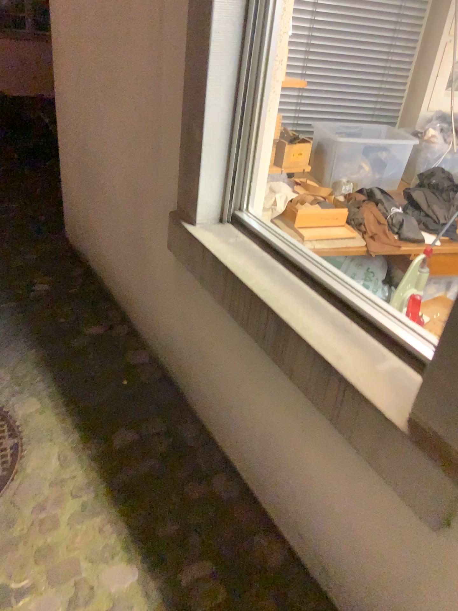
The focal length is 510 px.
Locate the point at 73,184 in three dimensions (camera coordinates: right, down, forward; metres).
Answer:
(-0.86, -0.64, 2.82)

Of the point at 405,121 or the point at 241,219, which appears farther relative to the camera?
the point at 405,121

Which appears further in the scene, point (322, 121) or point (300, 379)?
point (322, 121)

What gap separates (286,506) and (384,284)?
1.67 meters

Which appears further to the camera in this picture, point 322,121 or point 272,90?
point 322,121

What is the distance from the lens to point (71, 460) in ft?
5.35

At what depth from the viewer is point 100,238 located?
262 cm

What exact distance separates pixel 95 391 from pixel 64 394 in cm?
11

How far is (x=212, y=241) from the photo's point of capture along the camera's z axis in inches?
58.8

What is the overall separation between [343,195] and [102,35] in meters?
1.34

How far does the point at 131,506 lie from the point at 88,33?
206 centimetres

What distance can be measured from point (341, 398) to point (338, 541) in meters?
0.39

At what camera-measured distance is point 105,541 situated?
138cm

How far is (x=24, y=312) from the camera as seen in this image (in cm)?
244

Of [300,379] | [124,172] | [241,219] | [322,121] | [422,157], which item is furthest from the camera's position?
[322,121]

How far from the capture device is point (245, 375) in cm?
145

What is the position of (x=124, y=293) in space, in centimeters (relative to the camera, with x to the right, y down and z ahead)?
(-50, -3, 242)

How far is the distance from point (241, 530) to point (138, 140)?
139 centimetres

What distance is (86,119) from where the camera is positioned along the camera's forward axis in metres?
2.51

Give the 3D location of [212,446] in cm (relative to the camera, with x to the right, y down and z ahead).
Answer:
(-5, 50, 172)

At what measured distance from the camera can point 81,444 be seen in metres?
1.70

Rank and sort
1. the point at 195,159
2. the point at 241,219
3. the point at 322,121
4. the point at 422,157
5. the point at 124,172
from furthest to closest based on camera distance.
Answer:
the point at 322,121
the point at 422,157
the point at 124,172
the point at 241,219
the point at 195,159

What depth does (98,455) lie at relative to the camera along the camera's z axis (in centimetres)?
165
